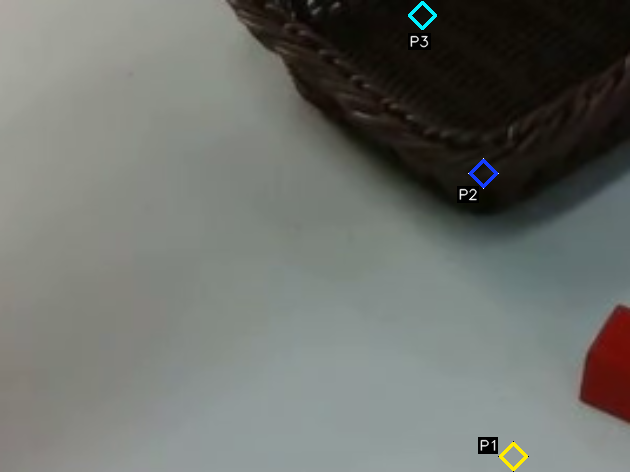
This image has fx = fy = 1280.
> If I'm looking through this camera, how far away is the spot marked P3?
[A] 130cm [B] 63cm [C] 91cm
B
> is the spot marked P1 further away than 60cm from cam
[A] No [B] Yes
A
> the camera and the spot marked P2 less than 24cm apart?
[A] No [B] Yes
A
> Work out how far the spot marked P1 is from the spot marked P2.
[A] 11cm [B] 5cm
A
